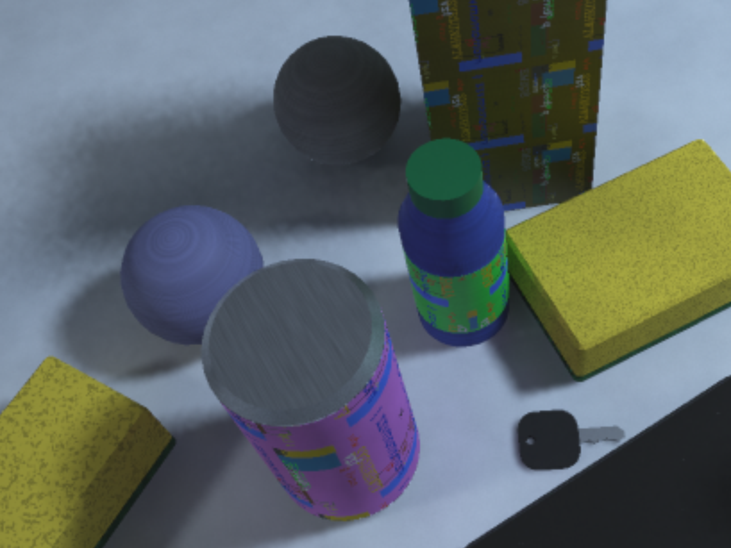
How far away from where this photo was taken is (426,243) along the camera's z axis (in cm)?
39.4

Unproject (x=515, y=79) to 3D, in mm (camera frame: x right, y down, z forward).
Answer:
(65, -84, 411)

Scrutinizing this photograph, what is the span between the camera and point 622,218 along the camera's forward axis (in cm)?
44.1

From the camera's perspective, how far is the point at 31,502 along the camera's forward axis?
1.357 ft

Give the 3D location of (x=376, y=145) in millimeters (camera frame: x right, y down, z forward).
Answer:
(6, -66, 499)

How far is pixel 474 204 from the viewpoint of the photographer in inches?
14.98

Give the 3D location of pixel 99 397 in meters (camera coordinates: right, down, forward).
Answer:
(-0.117, 0.054, 0.434)

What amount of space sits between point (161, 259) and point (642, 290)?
214 millimetres

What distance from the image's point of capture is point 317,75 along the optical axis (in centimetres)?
47.7

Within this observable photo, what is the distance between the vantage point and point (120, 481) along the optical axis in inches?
16.93

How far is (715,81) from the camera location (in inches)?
20.45

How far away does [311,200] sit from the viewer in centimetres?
52.0

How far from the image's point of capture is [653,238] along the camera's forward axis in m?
0.433
